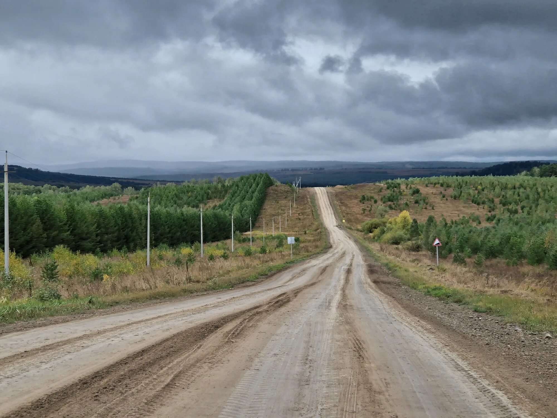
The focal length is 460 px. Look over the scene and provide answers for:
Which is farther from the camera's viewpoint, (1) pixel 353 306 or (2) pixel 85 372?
(1) pixel 353 306

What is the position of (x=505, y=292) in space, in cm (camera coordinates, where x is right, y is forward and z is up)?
(949, 1934, -350)

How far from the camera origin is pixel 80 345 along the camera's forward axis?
29.1 ft

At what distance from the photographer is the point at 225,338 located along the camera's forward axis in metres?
10.0

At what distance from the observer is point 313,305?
16312 mm

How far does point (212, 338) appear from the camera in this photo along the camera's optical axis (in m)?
9.98

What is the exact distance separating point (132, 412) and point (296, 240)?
63.6 m

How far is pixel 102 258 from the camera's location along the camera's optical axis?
45.3 meters

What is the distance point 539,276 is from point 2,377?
3637cm

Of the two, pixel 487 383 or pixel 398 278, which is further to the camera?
pixel 398 278

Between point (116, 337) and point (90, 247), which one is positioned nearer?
point (116, 337)

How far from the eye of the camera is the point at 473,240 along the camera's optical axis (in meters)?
53.2

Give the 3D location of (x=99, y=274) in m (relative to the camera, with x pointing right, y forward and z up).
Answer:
(-9.14, 23.64, -3.36)

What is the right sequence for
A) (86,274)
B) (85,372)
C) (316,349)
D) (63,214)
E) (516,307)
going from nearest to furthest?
1. (85,372)
2. (316,349)
3. (516,307)
4. (86,274)
5. (63,214)

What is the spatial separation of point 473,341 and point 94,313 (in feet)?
32.8

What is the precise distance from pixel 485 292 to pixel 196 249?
50.3 metres

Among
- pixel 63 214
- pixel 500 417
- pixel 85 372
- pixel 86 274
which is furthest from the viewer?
pixel 63 214

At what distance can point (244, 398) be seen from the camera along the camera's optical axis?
629 centimetres

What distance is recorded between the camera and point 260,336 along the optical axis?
412 inches

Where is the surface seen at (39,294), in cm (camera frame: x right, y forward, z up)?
(-805, 1559, -288)

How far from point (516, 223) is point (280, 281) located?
184 ft

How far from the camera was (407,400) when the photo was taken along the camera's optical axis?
21.1ft

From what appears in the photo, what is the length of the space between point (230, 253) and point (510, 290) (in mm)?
37432
